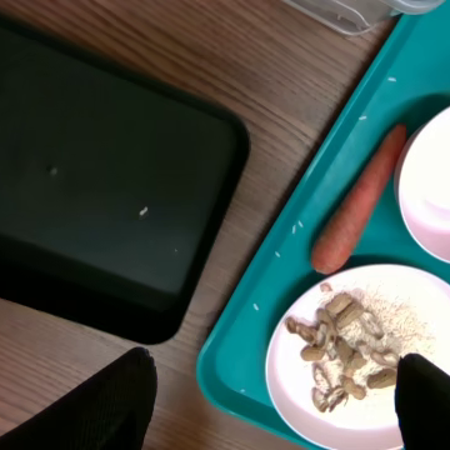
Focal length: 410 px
<question>Would shoving the carrot rightward bring it closer to the middle of the picture?</question>
<answer>No</answer>
<question>Sliding the camera sideways to centre the carrot, which way should it move, right or left?</question>
<answer>Right</answer>
<question>Suppose the left side of the image were blacked out. Would the part of the black tray at pixel (39, 144) be hidden?</question>
<answer>Yes</answer>
